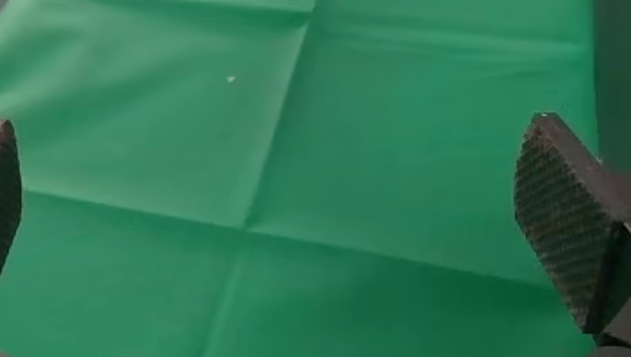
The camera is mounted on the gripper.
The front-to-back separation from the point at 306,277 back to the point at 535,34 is 0.177 metres.
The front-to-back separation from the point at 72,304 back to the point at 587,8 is 0.234 metres.
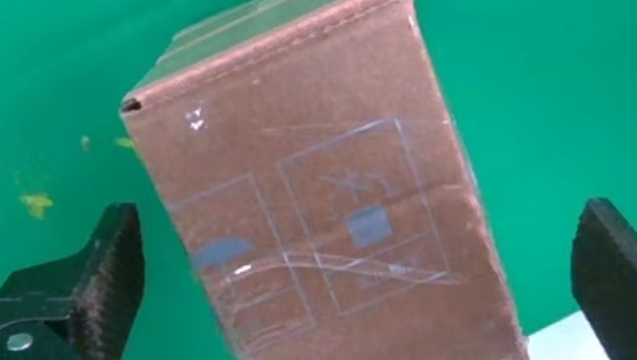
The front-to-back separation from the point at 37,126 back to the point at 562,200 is 0.064 metres.
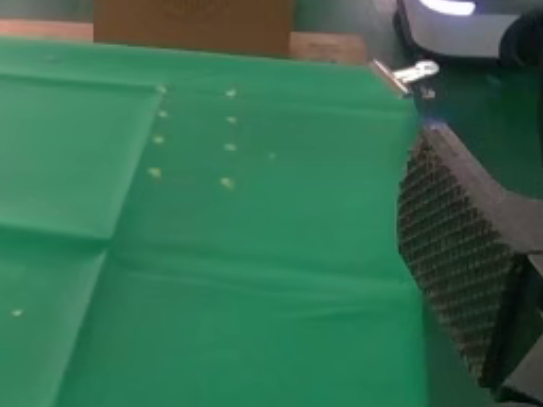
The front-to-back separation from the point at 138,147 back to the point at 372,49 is 1.550 metres.
